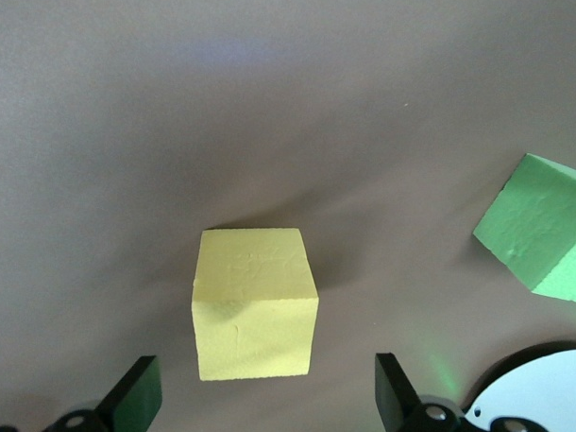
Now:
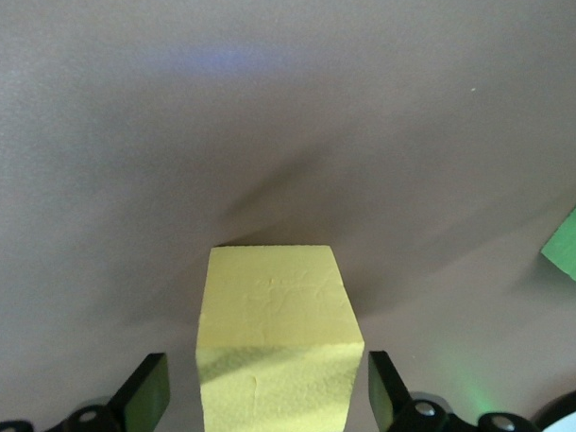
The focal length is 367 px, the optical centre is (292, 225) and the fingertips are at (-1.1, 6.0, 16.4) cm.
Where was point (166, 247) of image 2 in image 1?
[166, 230]
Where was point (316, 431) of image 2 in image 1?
[287, 372]
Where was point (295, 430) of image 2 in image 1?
[269, 371]
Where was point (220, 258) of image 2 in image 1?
[210, 238]
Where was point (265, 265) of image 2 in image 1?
[246, 243]
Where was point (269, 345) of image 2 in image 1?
[247, 300]
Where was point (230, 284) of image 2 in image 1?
[218, 257]
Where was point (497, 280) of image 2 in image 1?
[438, 257]
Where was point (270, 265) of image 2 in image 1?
[250, 243]
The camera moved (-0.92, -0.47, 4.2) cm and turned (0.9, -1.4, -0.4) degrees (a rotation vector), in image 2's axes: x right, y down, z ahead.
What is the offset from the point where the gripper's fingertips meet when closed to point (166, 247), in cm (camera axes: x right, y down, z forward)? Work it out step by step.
In image 1: (166, 230)
Lens distortion: small
Without the rotation = (166, 230) rotated by (-0.9, 1.4, 0.4) degrees = (176, 235)
Shift in y = 235 - 247 = -12 px
Pixels from centre = 235 - 225 = 10 px
Depth = (focal length * move down - pixels from centre * move ahead) / shift = (367 * (-0.47) - 10 * 4.2) / (-12) = (-172.49 - 42) / (-12) = -214.49 / (-12) = 17.9 cm
Right of the camera = (x - centre x) * depth / focal length = (166 - 292) * 17.9 / 367 = -6.1 cm
Down from the camera = (y - centre y) * depth / focal length = (247 - 225) * 17.9 / 367 = 1.1 cm
From the fingertips = (right, down, depth) - fingertips = (-6.1, 1.1, 17.9) - (-1.1, 6.0, 16.4) = (-5.0, -4.9, 1.5) cm
Is that point where the fingertips would close? no
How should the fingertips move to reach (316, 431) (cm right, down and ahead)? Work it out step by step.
In image 1: (287, 372)
Lens distortion: small
Without the rotation = (287, 372) rotated by (-0.9, 1.4, 0.4) degrees = (295, 379)
Shift in y = 379 - 431 = -52 px
Pixels from centre = 379 - 225 = 154 px
Depth = (focal length * move down - pixels from centre * move ahead) / shift = (367 * (-0.47) - 154 * 4.2) / (-52) = (-172.49 - 646.8) / (-52) = -819.29 / (-52) = 15.8 cm
Right of the camera = (x - centre x) * depth / focal length = (316 - 292) * 15.8 / 367 = 1.0 cm
Down from the camera = (y - centre y) * depth / focal length = (431 - 225) * 15.8 / 367 = 8.9 cm
From the fingertips = (right, down, depth) - fingertips = (1.0, 8.9, 15.8) - (-1.1, 6.0, 16.4) = (2.1, 2.9, -0.6) cm
Is that point where the fingertips would close? no
